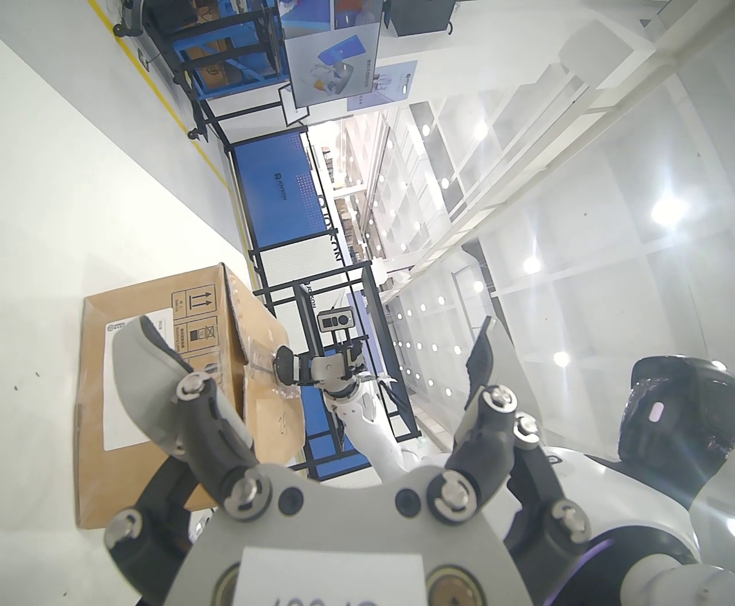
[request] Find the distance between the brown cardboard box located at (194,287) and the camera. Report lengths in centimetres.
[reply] 30.2 centimetres
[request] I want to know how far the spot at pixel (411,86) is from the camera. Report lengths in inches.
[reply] 133.5 inches
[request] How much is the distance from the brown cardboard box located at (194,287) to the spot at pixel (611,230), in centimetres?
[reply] 523.1 centimetres
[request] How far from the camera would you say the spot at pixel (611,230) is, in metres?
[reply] 3.672 metres
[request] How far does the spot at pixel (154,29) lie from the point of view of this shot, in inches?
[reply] 67.5 inches
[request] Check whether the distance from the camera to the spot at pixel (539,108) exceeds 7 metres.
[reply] No
